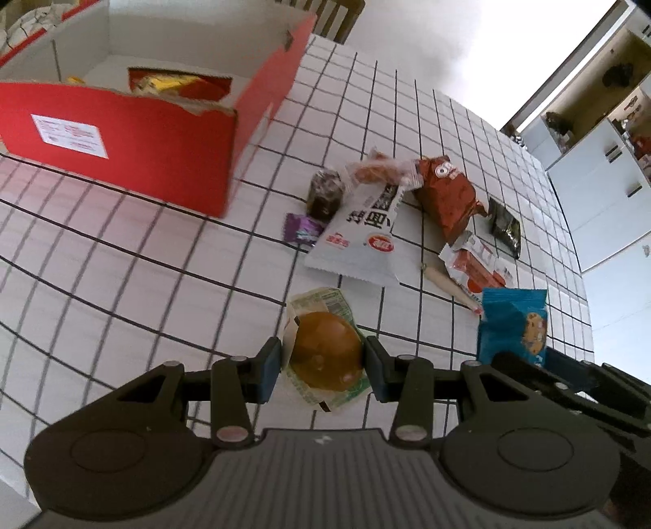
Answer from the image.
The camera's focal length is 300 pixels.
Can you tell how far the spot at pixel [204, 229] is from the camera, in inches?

8.3

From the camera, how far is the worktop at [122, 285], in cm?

17.5

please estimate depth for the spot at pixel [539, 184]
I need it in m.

0.460

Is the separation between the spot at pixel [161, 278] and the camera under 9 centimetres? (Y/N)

N

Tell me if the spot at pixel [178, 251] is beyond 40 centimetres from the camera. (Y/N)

N

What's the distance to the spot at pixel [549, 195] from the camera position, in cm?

46.0

